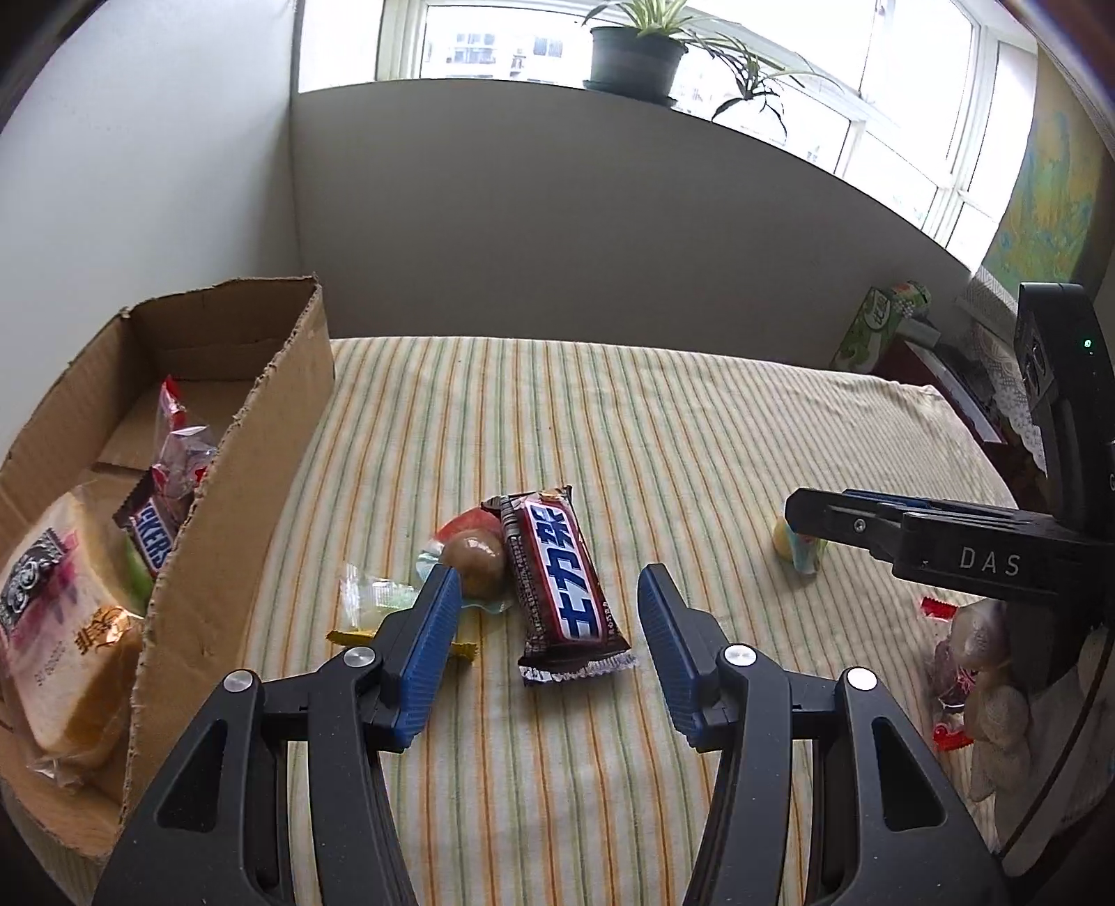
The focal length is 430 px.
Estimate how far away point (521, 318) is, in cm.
69.6
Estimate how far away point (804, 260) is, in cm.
64.2
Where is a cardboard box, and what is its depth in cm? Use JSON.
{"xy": [245, 347], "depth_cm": 19.6}
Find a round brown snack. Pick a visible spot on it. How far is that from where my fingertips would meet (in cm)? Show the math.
Where the fingertips would meet: at (548, 575), depth ≈ 13.1 cm
Round brown snack: at (474, 552), depth ≈ 14.8 cm
Forward = object depth - fingertip depth = 14.8 - 13.1 = 1.7 cm
Right of the fingertips ≈ -2.6 cm
Down from the fingertips ≈ -0.3 cm
Distance = sqrt(forward^2 + right^2 + down^2) = sqrt(1.7^2 + (-2.6)^2 + (-0.3)^2) = 3.1 cm
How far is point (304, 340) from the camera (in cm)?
15.6
